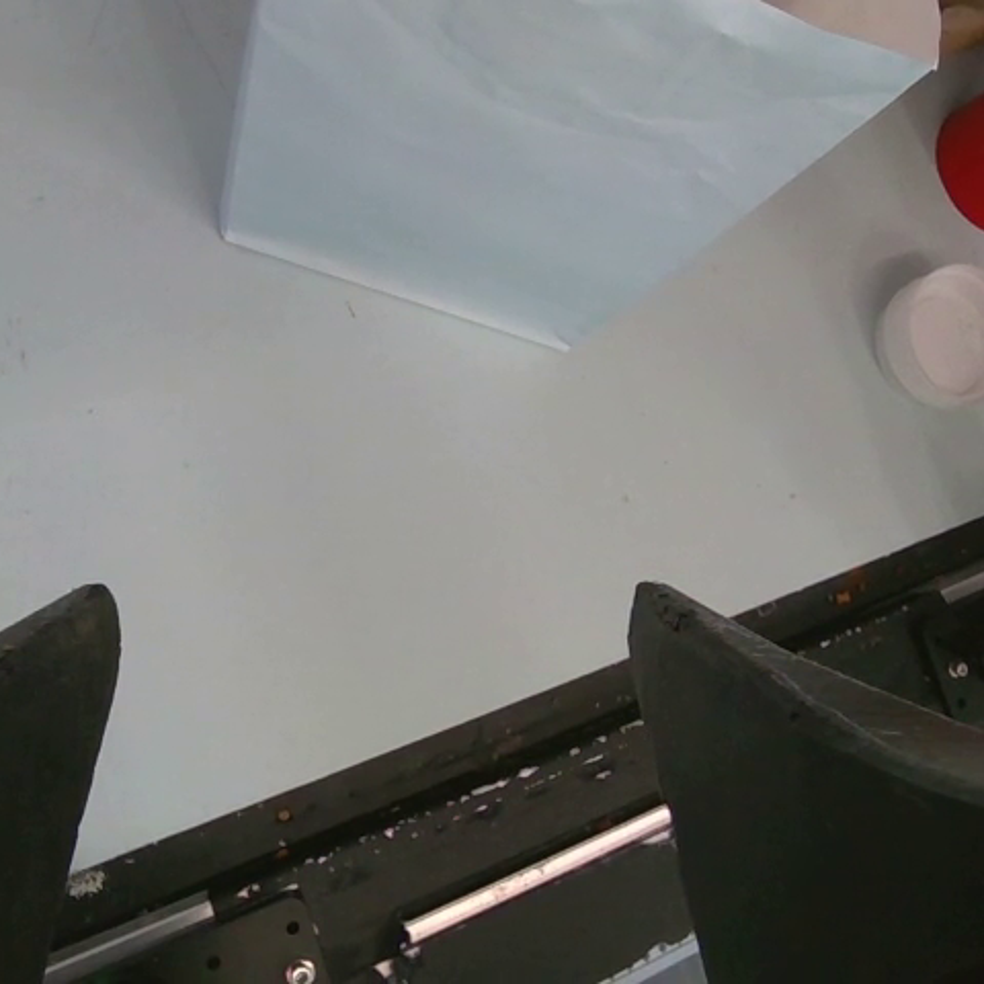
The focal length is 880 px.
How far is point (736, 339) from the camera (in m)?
0.562
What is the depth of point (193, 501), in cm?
45.9
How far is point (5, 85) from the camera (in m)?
0.469
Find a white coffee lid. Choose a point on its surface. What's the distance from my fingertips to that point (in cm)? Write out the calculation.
Where the fingertips would meet: at (372, 600), depth: about 14.9 cm
White coffee lid: at (948, 337), depth: about 57.6 cm
Ahead = object depth - fingertip depth = 57.6 - 14.9 = 42.7 cm
Right of the fingertips: about 37.5 cm
Down from the fingertips: about -12.2 cm
Straight-line distance = sqrt(ahead^2 + right^2 + down^2) = sqrt(42.7^2 + 37.5^2 + (-12.2)^2) = 58.1 cm
